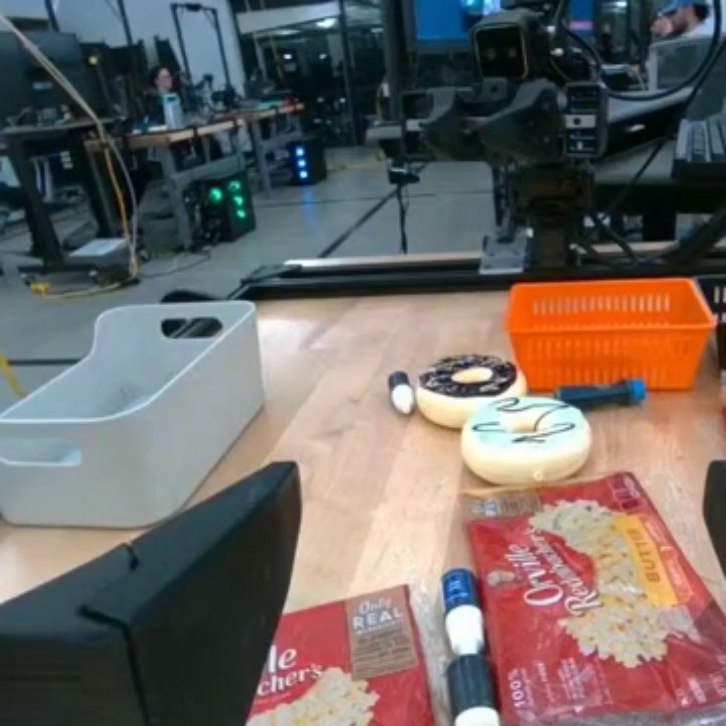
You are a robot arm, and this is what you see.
Question: For alignment with the red popcorn packet near (618, 648), how much vertical motion in the tool frame does the gripper need? Answer in a sentence.
Answer: I'd say 14.5 cm down.

Question: Tell me which way, left or right, the TCP should go for the white bin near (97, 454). Answer in a sentence.
Answer: For the white bin, it's left.

Question: Tool tip moves 30 cm along its heading. Still short of the red popcorn packet near (618, 648) afterwards? (Y/N)
Answer: N

Question: How far does the red popcorn packet near (618, 648) sit to either side of the jaws? Answer in a sentence.
Answer: My estimate is 6.3 cm to the right.

Question: I need the approach-axis distance from the fingertips to the white bin. Answer in a sentence.
Answer: The white bin is 23.9 cm ahead.

